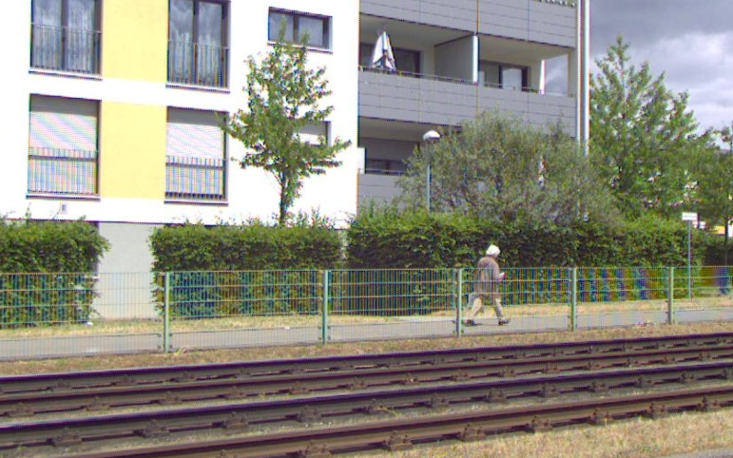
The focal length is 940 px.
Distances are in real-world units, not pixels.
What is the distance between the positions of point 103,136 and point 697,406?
1627 cm

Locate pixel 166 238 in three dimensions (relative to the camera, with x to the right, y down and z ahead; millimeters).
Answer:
(-3953, 177, 18336)

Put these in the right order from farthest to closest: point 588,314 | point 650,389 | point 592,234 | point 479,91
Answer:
point 479,91 > point 592,234 > point 588,314 > point 650,389

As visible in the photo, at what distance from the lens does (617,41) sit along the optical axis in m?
34.4

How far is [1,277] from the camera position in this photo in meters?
16.6

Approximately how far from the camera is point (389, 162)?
2899 centimetres

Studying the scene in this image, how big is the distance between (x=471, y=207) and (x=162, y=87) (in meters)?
8.03

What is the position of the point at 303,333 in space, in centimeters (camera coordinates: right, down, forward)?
(-96, 151, 1413)

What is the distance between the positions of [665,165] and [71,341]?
24.3 metres

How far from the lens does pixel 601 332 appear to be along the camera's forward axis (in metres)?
15.2

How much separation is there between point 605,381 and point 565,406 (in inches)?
94.4

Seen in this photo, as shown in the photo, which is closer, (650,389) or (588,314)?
(650,389)

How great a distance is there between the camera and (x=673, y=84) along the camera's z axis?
113 ft

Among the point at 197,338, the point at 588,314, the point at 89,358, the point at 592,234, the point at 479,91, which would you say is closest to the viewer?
the point at 89,358

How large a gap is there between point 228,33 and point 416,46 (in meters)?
7.72

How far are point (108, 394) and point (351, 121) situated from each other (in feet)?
55.0

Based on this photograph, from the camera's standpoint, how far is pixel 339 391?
9.23 m

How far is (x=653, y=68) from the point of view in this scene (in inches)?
1363

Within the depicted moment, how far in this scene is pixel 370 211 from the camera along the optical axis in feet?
77.7

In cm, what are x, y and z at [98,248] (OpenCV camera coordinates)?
(-512, 36, 1769)

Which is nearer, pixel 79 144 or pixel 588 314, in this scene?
pixel 588 314

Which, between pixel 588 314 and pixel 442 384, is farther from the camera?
pixel 588 314

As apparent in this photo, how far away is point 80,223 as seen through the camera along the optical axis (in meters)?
17.6
